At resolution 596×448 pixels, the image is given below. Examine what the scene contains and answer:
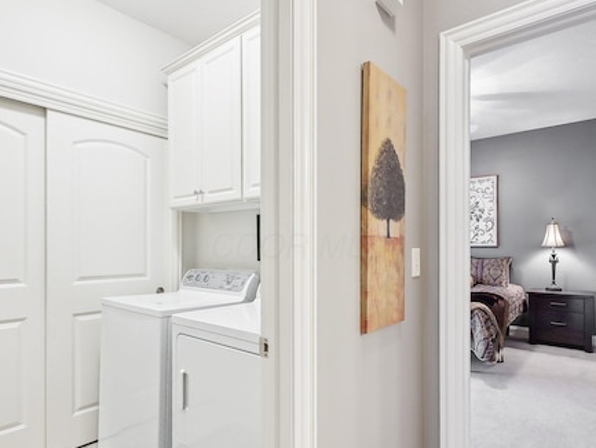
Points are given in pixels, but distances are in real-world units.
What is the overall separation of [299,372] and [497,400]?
2.65 metres

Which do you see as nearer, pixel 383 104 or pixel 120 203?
pixel 383 104

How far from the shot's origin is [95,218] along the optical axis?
2627 mm

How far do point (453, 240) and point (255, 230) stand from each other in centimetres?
134

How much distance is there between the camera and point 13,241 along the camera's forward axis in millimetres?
2317

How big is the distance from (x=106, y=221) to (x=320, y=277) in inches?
74.7

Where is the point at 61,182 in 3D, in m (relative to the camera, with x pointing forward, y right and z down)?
(2.49, -1.40, -0.24)

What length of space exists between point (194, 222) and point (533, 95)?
3532 mm

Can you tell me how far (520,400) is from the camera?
10.4ft

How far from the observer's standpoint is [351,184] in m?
1.45

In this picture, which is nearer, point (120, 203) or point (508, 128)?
point (120, 203)

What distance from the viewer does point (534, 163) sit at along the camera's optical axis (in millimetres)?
5341

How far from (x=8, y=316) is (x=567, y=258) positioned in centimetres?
561

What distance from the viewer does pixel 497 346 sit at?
154 inches

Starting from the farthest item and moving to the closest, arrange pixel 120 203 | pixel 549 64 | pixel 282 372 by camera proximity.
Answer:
pixel 549 64 > pixel 120 203 > pixel 282 372

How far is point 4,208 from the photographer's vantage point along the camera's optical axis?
230cm

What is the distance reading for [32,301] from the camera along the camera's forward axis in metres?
2.36

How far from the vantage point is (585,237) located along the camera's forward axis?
4940 mm

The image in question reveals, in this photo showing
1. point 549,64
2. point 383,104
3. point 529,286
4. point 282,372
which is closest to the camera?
point 282,372

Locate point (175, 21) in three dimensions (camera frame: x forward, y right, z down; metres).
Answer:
(2.92, -0.83, -1.37)

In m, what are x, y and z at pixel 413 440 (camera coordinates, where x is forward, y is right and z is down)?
(1.76, 0.50, 0.94)

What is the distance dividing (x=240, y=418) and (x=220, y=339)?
0.30 m

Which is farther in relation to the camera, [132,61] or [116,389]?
[132,61]
